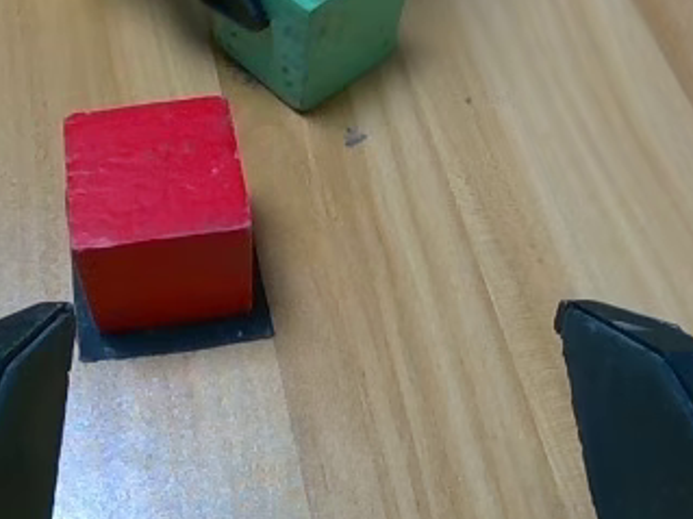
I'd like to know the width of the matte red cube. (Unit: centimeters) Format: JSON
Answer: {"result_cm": 3.8}
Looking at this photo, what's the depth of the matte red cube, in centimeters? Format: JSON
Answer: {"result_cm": 18.2}
